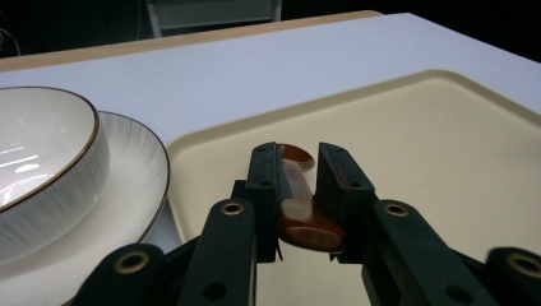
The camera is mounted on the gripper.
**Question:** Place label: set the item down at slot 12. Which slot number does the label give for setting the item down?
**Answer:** The label gives slot 12.

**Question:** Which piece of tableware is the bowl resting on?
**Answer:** Plate

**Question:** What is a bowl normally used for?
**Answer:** A bowl is normally used for holding food such as soup, rice or cereal.

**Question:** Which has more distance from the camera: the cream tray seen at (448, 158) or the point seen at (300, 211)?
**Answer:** The cream tray

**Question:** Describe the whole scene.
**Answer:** A black two-fingered gripper reaches over a table with a pale top, holding or closing around a shiny reddish-brown object. A cream tray lies beneath the gripper, and a white bowl with a brown rim sits with a plate on the left. The background is dark.

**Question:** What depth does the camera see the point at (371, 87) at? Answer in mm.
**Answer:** 414mm

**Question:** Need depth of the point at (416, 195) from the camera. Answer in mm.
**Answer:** 268mm

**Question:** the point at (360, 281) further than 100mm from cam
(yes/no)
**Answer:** Yes

